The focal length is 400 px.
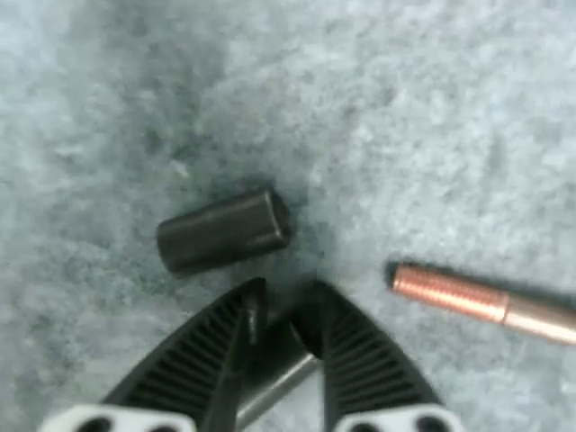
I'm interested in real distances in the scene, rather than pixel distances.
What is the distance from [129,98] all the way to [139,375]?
0.096 metres

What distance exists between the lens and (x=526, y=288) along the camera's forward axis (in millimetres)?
128

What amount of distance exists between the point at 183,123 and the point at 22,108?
0.059m

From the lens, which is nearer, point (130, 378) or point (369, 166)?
point (130, 378)

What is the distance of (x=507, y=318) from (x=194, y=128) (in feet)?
0.383

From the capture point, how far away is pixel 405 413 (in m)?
0.076

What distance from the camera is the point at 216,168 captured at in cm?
13.9

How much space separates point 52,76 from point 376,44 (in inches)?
4.39

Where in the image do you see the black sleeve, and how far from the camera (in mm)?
(223, 230), 127 mm

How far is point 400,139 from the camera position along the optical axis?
130mm

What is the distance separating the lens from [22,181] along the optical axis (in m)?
0.147

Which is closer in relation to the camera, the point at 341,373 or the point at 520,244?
the point at 341,373

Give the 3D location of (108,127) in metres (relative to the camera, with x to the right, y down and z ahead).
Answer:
(-0.066, -0.031, 0.142)

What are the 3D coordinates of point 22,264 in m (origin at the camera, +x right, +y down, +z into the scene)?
(-0.101, 0.018, 0.149)

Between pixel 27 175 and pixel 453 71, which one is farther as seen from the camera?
pixel 27 175

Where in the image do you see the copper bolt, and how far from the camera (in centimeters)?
(478,297), 12.4 centimeters

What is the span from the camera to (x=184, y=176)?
140 mm

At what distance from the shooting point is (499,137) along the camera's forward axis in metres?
0.126

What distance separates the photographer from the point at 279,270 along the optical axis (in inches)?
5.50
